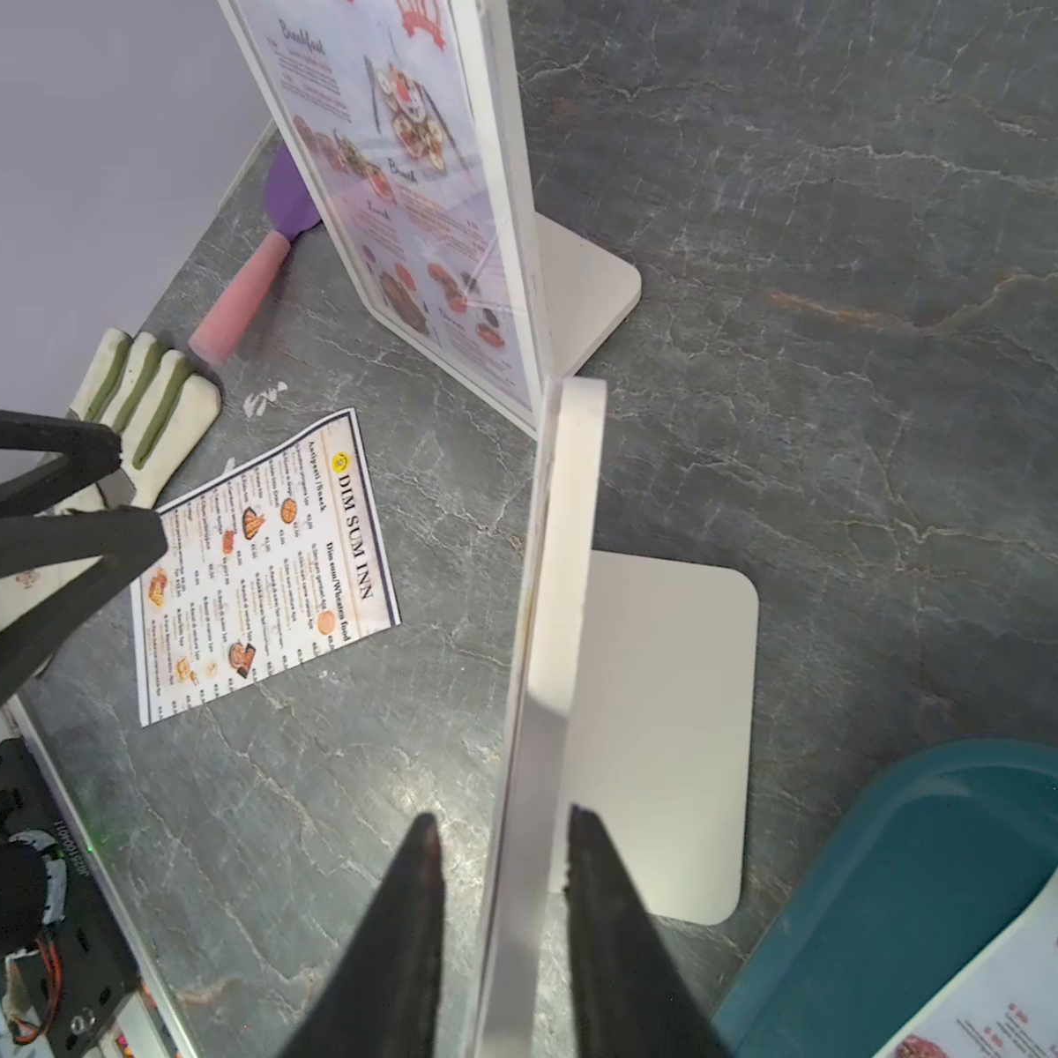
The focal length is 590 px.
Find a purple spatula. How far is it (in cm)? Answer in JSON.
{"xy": [293, 211], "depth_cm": 43.8}
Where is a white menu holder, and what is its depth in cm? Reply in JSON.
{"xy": [633, 637], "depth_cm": 29.8}
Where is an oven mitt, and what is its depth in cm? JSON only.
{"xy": [139, 394], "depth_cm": 45.4}
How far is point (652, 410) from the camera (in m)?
0.32
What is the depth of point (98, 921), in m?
0.37
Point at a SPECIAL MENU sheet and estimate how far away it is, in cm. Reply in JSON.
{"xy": [263, 589], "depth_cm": 38.5}
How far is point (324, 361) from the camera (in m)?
0.41
